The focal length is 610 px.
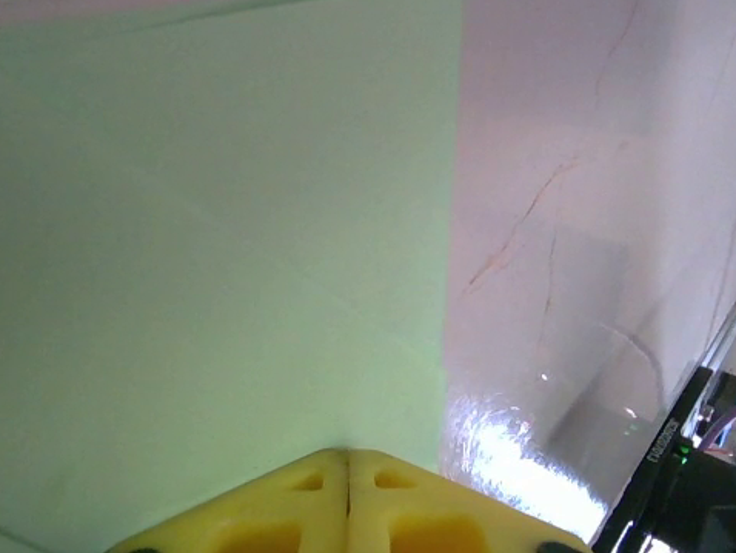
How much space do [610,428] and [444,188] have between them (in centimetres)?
21.3

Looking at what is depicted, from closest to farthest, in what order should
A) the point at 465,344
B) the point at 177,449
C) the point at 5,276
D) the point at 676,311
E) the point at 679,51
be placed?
1. the point at 5,276
2. the point at 177,449
3. the point at 465,344
4. the point at 679,51
5. the point at 676,311

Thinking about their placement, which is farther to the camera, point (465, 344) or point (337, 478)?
point (465, 344)

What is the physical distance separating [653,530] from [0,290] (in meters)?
0.412

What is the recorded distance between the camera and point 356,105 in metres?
0.072

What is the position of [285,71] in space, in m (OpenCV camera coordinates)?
(-0.009, -0.021, 0.062)

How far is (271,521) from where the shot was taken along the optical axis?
0.235 ft

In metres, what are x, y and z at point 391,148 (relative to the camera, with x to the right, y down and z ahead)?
(0.003, -0.017, 0.081)

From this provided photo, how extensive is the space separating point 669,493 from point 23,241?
16.04 inches

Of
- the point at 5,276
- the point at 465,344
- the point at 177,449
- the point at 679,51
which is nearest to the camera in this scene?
the point at 5,276

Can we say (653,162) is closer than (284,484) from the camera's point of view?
No

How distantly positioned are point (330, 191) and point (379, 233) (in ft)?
0.044

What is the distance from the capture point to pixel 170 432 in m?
0.066

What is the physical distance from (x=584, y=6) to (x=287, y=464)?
97 mm

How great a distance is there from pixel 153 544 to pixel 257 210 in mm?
38

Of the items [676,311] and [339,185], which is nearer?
[339,185]

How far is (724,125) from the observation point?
9.85 inches

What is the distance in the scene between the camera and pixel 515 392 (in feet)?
0.498

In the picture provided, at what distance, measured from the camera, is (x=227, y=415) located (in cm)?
7.2

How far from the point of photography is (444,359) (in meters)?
0.114

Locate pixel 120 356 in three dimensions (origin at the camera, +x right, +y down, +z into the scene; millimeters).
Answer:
(-24, 8, 57)

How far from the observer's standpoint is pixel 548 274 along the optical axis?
0.144 m

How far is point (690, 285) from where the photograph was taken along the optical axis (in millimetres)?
311
